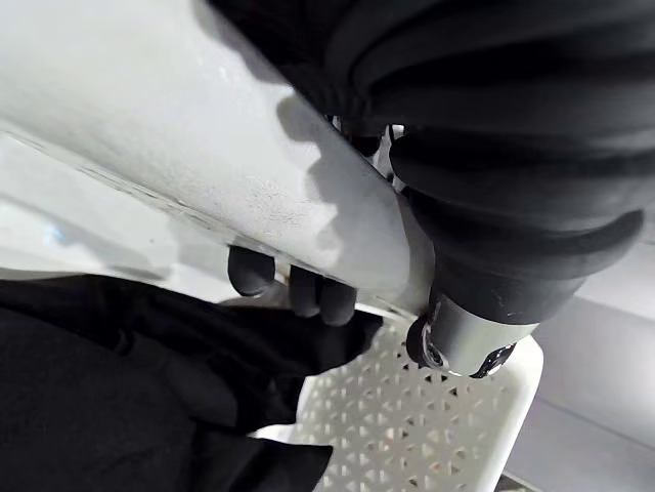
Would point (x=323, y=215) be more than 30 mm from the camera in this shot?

Yes

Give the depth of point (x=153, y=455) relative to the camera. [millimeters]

141

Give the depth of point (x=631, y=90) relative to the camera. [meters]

0.039

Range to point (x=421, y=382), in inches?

8.0

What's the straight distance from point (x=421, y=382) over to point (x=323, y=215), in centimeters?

17.1

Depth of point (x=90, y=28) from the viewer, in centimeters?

4.2

